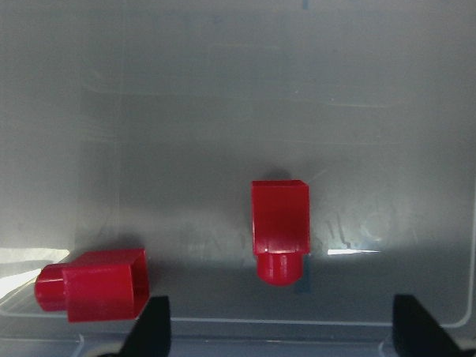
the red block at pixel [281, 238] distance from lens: 19.4cm
